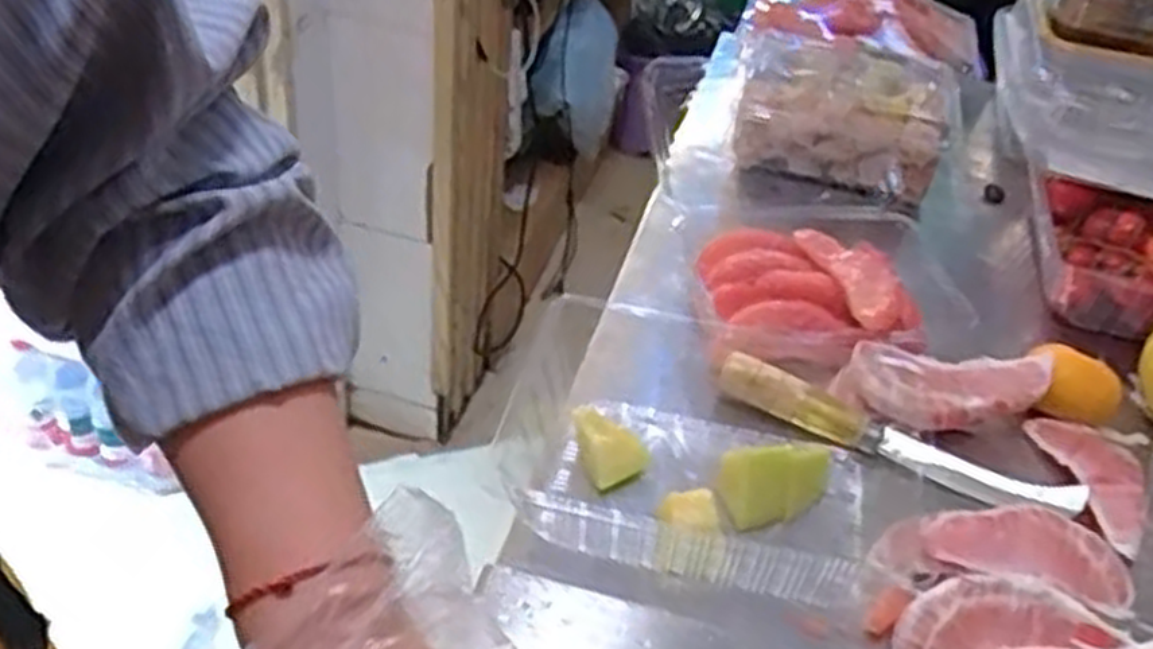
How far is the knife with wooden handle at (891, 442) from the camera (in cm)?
59.9
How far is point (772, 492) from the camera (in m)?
0.542
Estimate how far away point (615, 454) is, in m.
0.557
